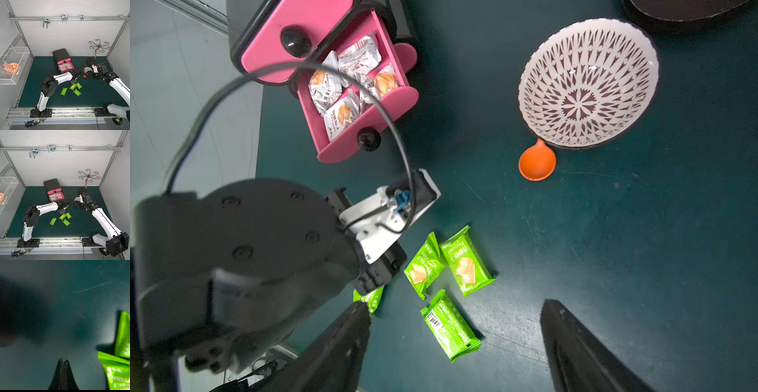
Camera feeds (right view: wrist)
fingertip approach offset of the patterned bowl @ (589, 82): 19.8 centimetres.
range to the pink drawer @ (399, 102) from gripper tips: 24.3 centimetres.
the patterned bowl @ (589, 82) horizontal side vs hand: Right.
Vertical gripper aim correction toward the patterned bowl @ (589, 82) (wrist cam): Up.
